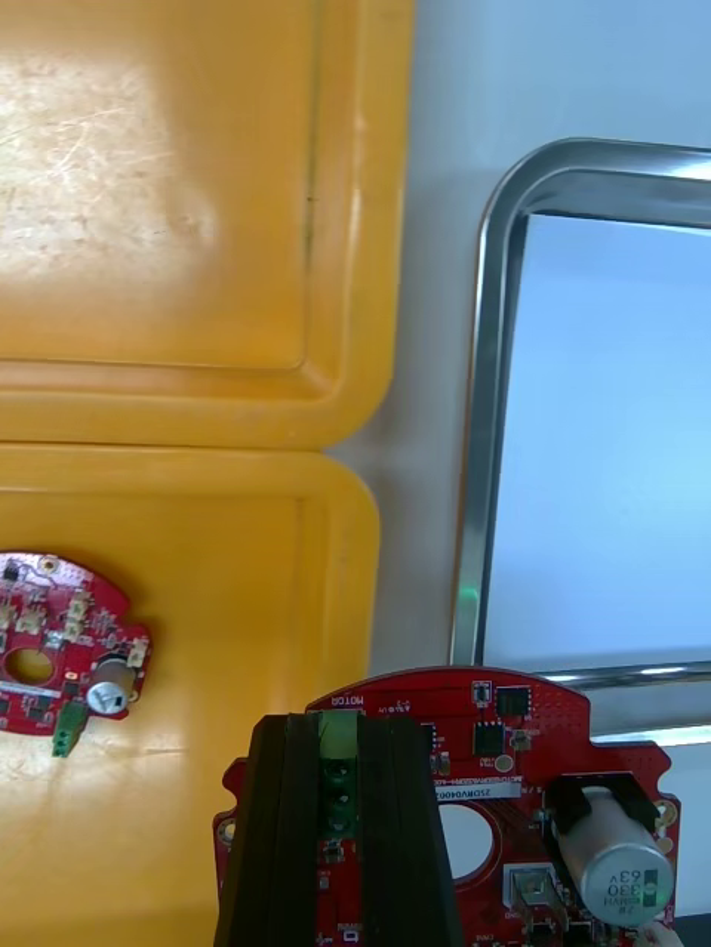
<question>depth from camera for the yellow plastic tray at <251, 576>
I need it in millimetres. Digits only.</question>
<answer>252</answer>
